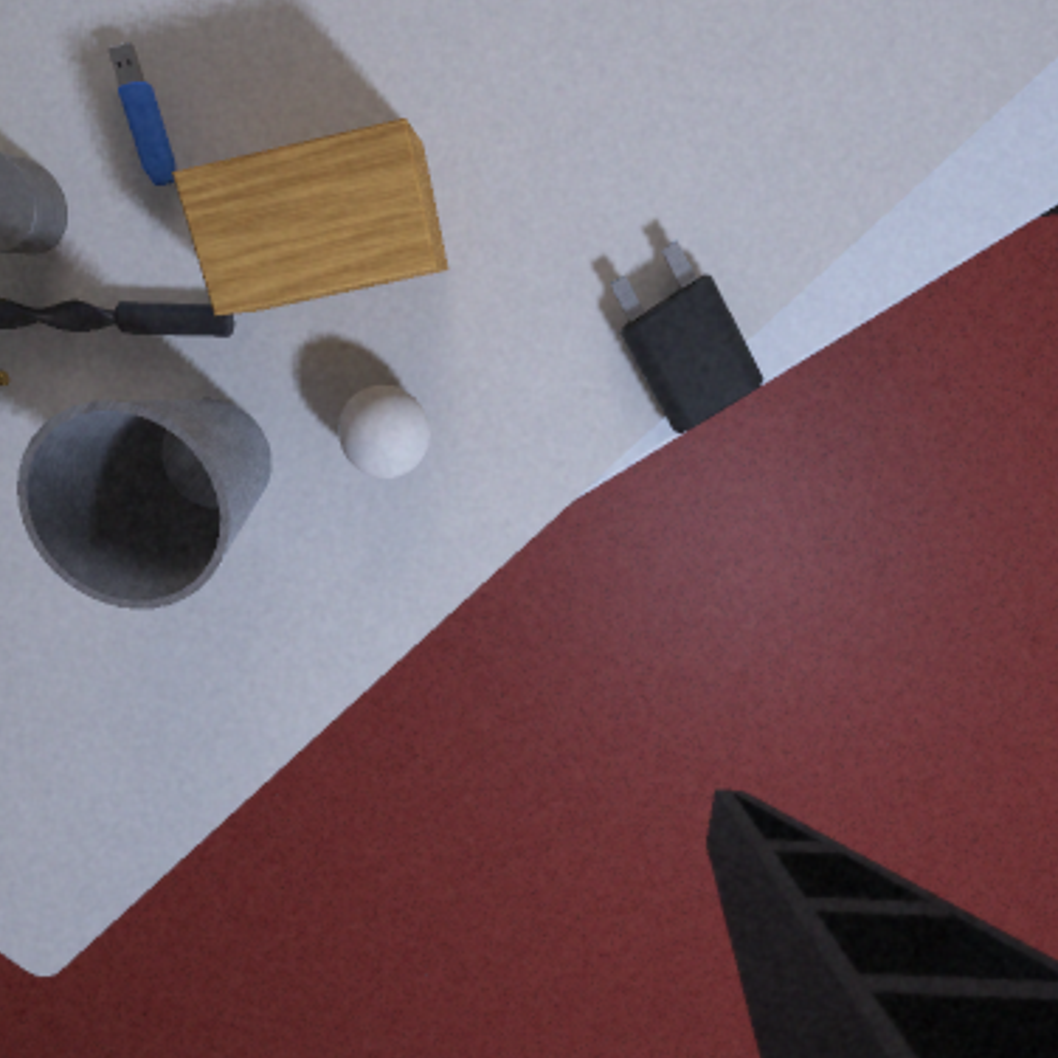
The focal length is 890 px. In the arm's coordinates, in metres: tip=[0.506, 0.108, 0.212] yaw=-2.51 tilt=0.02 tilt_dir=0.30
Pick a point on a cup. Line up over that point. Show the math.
Cup: at (142, 493)
Going straight down, the gripper lands at: (452, 446)
Gap right in the picture ≈ -0.120 m
Gap up in the picture ≈ -0.020 m
Picture right, in the arm's axes = (cos(yaw), sin(yaw)) = (cos(-2.51), sin(-2.51)) = (-0.807, -0.590)
Picture up, in the arm's axes = (-sin(yaw), cos(yaw)) = (0.590, -0.807)
Move = gap right * picture right + gap up * picture up = -0.120 * (-0.807, -0.590) + (-0.020) * (0.590, -0.807) = (0.085, 0.087) m
New position = tip + move = (0.506, 0.108) + (0.085, 0.087) = (0.591, 0.195) m
Length of the move = sqrt(0.085^2 + 0.087^2) = 0.122 m
Lined up already (within 0.02 m)? 0.122 >= 0.02, so no
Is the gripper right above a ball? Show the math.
Ball: at (384, 431)
Going straight down, the gripper lands at: (452, 446)
Gap right in the picture ≈ -0.023 m
Gap up in the picture ≈ 0.009 m
Picture right, in the arm's axes = (cos(yaw), sin(yaw)) = (cos(-2.51), sin(-2.51)) = (-0.807, -0.590)
Picture up, in the arm's axes = (-sin(yaw), cos(yaw)) = (0.590, -0.807)
Move = gap right * picture right + gap up * picture up = -0.023 * (-0.807, -0.590) + 0.009 * (0.590, -0.807) = (0.024, 0.006) m
New position = tip + move = (0.506, 0.108) + (0.024, 0.006) = (0.530, 0.114) m
Length of the move = sqrt(0.024^2 + 0.006^2) = 0.025 m
Lined up (within 0.02 m)? 0.025 >= 0.02, so no
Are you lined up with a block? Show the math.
Block: at (313, 218)
Going straight down, the gripper lands at: (452, 446)
Gap right in the picture ≈ -0.042 m
Gap up in the picture ≈ 0.079 m
Picture right, in the arm's axes = (cos(yaw), sin(yaw)) = (cos(-2.51), sin(-2.51)) = (-0.807, -0.590)
Picture up, in the arm's axes = (-sin(yaw), cos(yaw)) = (0.590, -0.807)
Move = gap right * picture right + gap up * picture up = -0.042 * (-0.807, -0.590) + 0.079 * (0.590, -0.807) = (0.081, -0.039) m
New position = tip + move = (0.506, 0.108) + (0.081, -0.039) = (0.587, 0.069) m
Length of the move = sqrt(0.081^2 + (-0.039)^2) = 0.090 m
Lined up (within 0.02 m)? 0.090 >= 0.02, so no
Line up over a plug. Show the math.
Plug: at (687, 347)
Going straight down, the gripper lands at: (452, 446)
Gap right in the picture ≈ 0.089 m
Gap up in the picture ≈ 0.044 m
Picture right, in the arm's axes = (cos(yaw), sin(yaw)) = (cos(-2.51), sin(-2.51)) = (-0.807, -0.590)
Picture up, in the arm's axes = (-sin(yaw), cos(yaw)) = (0.590, -0.807)
Move = gap right * picture right + gap up * picture up = 0.089 * (-0.807, -0.590) + 0.044 * (0.590, -0.807) = (-0.046, -0.088) m
New position = tip + move = (0.506, 0.108) + (-0.046, -0.088) = (0.460, 0.020) m
Length of the move = sqrt((-0.046)^2 + (-0.088)^2) = 0.099 m
Lined up already (within 0.02 m)? 0.099 >= 0.02, so no
